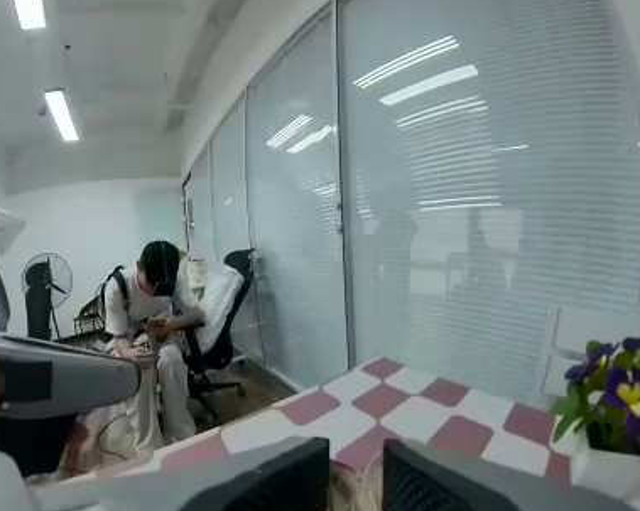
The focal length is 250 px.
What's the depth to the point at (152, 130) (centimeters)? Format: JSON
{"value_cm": 431.2}
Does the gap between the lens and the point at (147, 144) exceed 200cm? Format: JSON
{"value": true}
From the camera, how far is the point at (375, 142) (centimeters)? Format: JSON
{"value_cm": 103.3}
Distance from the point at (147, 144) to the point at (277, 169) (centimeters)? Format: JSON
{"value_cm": 411.9}
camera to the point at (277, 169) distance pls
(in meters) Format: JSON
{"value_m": 1.675}
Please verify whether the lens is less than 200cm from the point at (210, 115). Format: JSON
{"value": false}
